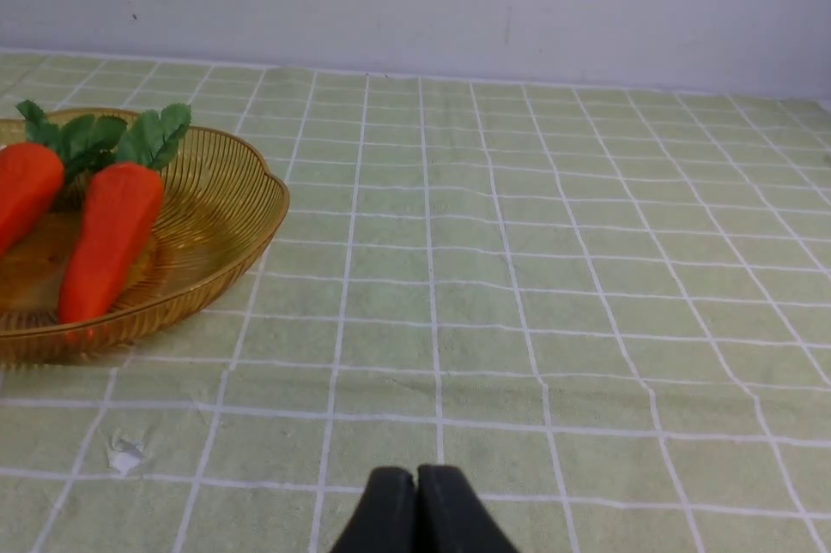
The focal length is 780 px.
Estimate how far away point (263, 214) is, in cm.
42.8
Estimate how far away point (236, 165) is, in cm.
46.7
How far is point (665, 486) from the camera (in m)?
0.31
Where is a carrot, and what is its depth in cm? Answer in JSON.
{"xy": [124, 198], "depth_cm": 40.7}
